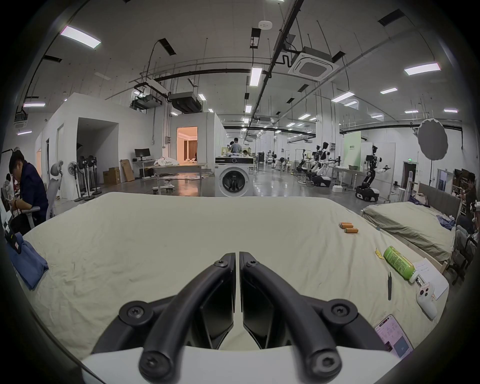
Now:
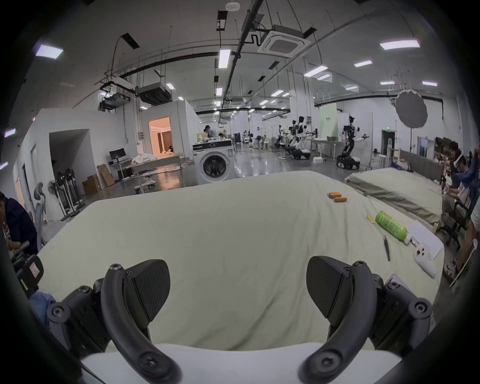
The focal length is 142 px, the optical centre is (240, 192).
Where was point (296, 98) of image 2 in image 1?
[322, 123]
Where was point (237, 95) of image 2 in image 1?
[265, 115]
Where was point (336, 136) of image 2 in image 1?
[358, 165]
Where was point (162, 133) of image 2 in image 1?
[188, 142]
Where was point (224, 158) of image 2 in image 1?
[244, 175]
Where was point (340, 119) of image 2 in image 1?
[363, 148]
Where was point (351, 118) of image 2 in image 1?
[374, 147]
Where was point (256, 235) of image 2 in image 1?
[258, 254]
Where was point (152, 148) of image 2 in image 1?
[177, 154]
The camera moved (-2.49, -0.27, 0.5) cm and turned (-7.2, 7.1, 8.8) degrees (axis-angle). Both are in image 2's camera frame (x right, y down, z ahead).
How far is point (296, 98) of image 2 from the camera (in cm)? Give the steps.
Match in image 1: (322, 123)
Lens distortion: too large to triangulate
Depth by eye ≈ 563.5 cm
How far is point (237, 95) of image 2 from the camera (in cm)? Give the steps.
Match in image 1: (265, 115)
Lens distortion: too large to triangulate
Depth by eye ≈ 738.1 cm
